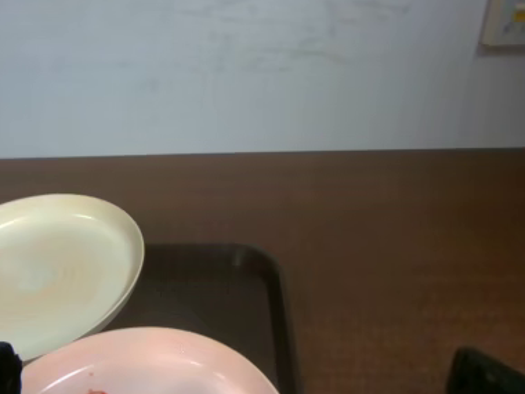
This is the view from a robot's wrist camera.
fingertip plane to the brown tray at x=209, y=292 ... 235 mm
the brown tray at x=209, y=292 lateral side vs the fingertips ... Left
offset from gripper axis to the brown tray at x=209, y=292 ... Left: 19 mm, down: 150 mm
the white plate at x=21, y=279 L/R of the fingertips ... Left
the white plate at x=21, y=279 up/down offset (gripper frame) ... Down: 139 mm
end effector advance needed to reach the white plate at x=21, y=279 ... 235 mm
